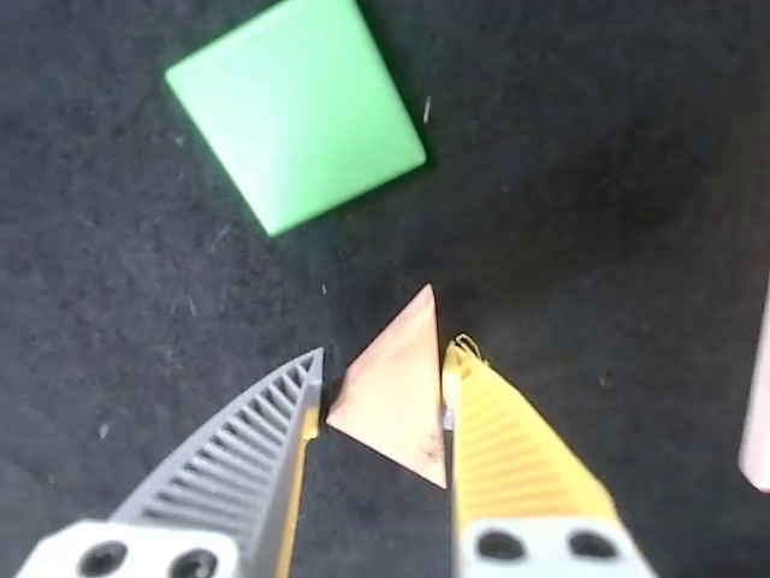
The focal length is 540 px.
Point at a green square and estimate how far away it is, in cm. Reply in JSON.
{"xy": [290, 96], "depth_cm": 10.4}
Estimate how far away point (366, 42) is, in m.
0.10
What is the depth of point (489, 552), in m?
0.08
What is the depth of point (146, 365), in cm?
13.6
